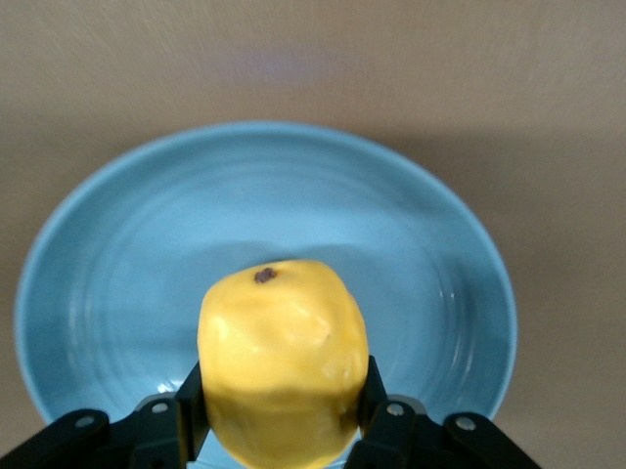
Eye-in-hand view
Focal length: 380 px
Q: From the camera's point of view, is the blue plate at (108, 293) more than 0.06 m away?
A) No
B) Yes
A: B)
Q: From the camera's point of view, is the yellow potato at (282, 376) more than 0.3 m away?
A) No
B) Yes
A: A)
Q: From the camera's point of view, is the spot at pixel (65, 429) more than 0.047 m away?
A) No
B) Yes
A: B)
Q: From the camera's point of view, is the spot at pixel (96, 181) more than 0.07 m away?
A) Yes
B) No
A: A)
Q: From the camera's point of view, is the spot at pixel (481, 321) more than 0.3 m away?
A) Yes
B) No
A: B)
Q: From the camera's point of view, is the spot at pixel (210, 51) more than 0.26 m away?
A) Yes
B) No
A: B)
